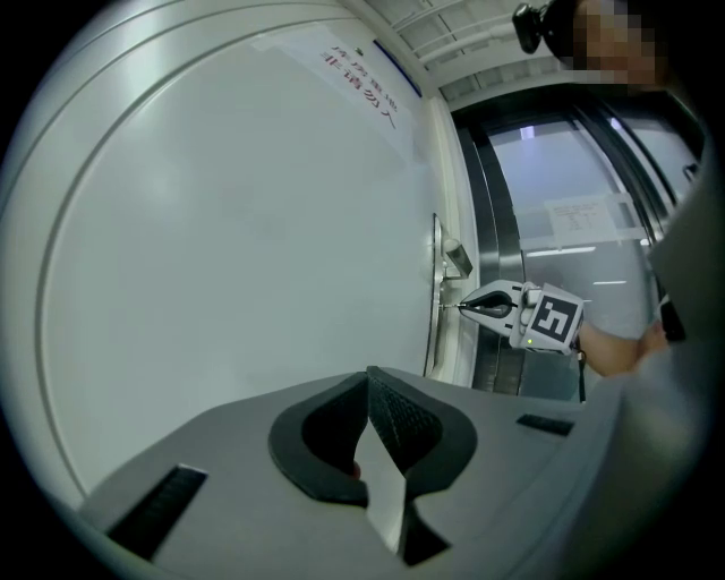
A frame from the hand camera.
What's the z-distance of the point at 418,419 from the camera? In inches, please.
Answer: about 2.5 inches
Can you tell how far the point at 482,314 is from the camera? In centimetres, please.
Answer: about 26.8 centimetres
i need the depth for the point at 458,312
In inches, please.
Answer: about 13.9 inches
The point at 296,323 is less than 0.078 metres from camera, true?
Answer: no
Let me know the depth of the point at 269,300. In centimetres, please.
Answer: about 10.9 centimetres
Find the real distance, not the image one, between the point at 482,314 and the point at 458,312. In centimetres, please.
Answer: about 8.7 centimetres
